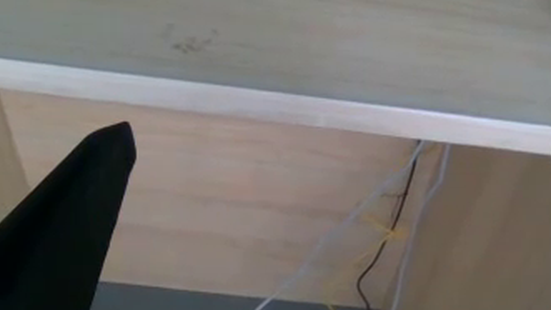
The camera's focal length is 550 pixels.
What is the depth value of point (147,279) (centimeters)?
126.2 centimeters.
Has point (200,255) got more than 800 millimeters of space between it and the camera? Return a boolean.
True
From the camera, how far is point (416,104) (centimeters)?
27.0 centimeters.
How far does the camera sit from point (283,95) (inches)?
10.5 inches.
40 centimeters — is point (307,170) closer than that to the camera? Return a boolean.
False
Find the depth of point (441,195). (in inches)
35.7 inches.
